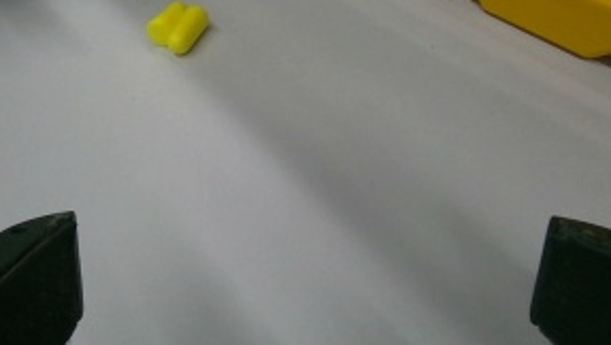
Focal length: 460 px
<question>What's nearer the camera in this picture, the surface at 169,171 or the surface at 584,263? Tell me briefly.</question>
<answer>The surface at 584,263.</answer>
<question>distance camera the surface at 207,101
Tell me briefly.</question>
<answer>Looks like 7.7 inches.</answer>
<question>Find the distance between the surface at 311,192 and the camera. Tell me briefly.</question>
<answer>The camera is 6.4 inches from the surface at 311,192.</answer>
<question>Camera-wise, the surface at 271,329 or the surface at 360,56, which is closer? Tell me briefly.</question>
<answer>The nearer one is the surface at 271,329.</answer>
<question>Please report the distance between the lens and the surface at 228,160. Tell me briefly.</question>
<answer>It's about 6.9 inches away.</answer>
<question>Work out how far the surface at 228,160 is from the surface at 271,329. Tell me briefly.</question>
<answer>It's about 2.7 inches.</answer>
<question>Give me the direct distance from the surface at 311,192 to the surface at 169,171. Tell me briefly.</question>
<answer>2.2 inches or so.</answer>
